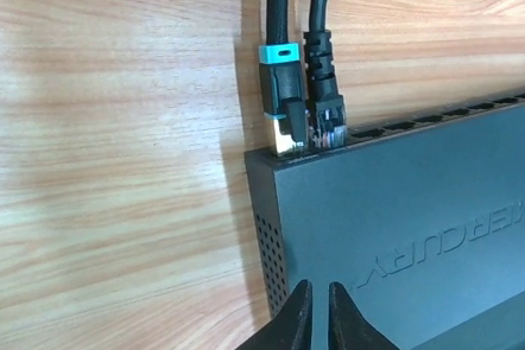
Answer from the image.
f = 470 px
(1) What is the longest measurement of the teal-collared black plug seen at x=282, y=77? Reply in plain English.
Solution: The span of the teal-collared black plug seen at x=282, y=77 along its longest direction is 0.033m.
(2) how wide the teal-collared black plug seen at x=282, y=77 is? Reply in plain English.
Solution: The true width of the teal-collared black plug seen at x=282, y=77 is 0.013m.
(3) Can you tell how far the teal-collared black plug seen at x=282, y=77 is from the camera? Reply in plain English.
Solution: The teal-collared black plug seen at x=282, y=77 appears at a camera distance of 0.142m.
